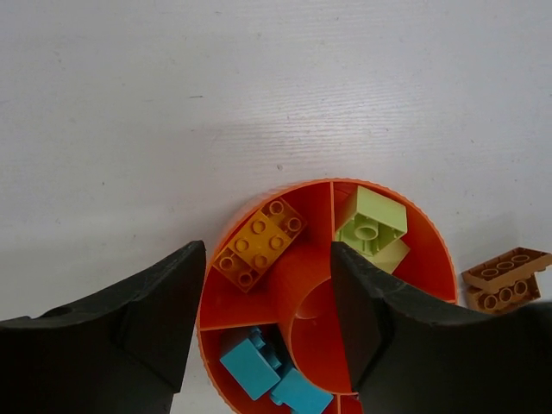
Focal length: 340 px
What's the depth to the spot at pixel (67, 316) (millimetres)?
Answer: 70 millimetres.
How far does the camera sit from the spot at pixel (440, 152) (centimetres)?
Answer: Close to 28.9 centimetres.
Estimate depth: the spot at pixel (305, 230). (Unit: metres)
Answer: Maybe 0.223 metres.
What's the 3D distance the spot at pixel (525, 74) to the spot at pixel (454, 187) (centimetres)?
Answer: 12.0 centimetres or so.
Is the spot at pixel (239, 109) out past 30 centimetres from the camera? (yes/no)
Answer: No
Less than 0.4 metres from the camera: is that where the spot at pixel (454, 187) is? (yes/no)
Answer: Yes
